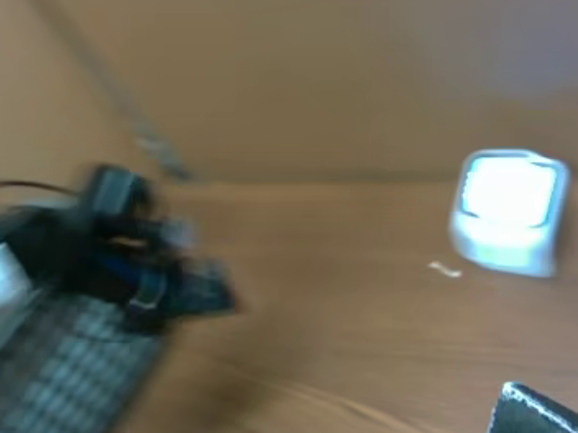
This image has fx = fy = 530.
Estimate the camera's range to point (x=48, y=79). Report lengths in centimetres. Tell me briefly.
From the viewpoint of this photo, point (x=48, y=79) is 106 centimetres away.
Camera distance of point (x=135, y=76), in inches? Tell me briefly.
The camera is separated from point (x=135, y=76) by 41 inches.
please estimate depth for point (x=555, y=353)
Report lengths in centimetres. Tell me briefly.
In camera coordinates, point (x=555, y=353) has a depth of 59 centimetres.
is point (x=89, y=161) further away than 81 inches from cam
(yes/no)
No
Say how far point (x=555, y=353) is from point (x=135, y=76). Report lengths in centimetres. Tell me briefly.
Measured point to point, point (x=555, y=353) and point (x=135, y=76) are 85 centimetres apart.
